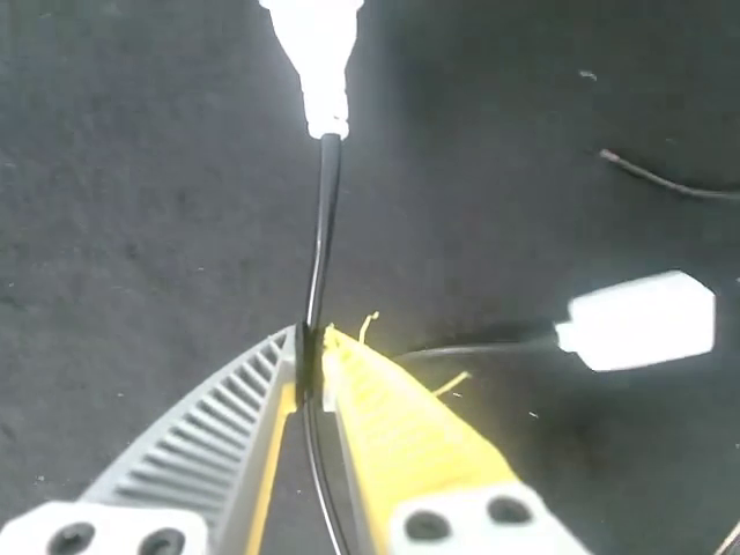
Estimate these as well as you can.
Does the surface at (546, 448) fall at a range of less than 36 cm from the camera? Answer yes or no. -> yes
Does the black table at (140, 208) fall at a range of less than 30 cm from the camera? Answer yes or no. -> yes
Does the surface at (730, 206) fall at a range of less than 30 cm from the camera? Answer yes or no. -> yes
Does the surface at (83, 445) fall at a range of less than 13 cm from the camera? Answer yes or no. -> no
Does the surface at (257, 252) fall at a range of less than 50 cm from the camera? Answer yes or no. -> yes
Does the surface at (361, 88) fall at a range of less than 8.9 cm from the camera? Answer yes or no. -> no
